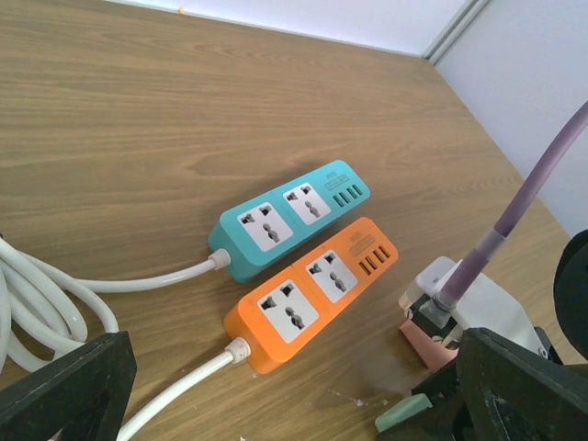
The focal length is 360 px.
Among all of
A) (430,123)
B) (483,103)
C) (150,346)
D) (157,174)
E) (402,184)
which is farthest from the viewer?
(483,103)

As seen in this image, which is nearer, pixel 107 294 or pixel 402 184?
pixel 107 294

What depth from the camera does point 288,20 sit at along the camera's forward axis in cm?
53.6

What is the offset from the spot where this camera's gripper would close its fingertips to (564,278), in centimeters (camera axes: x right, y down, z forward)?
(9.6, -1.5, 3.2)

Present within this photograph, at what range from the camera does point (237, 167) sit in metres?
0.331

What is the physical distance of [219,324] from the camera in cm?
24.7

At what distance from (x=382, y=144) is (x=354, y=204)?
0.169 metres

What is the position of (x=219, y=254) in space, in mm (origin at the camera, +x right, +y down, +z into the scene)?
(-53, 21, 258)

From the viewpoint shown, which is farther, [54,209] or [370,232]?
[370,232]

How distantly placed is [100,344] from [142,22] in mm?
403

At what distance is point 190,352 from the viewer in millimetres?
229

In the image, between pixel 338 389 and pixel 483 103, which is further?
pixel 483 103

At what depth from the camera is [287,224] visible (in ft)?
0.919

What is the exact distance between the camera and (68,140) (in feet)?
0.884

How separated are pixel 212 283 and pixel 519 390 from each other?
21.7cm

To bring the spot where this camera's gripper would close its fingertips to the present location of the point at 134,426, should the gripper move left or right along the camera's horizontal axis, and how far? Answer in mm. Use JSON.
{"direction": "left", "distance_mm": 85}

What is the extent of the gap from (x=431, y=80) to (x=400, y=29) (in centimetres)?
10.7

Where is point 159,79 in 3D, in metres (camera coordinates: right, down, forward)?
(-0.129, -0.140, 0.347)

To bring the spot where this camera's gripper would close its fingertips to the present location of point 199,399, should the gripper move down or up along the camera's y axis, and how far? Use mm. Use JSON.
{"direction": "down", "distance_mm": 72}

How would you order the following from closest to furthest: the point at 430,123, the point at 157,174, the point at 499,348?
the point at 499,348
the point at 157,174
the point at 430,123

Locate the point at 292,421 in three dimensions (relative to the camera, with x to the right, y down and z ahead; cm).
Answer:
(0.0, 12.9, 23.4)

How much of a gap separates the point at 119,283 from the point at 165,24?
313mm

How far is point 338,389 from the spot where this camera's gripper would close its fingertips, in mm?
189

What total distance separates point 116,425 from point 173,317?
0.154m

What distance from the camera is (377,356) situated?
0.290 m

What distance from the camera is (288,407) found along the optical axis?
23.8cm

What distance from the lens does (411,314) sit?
200 mm
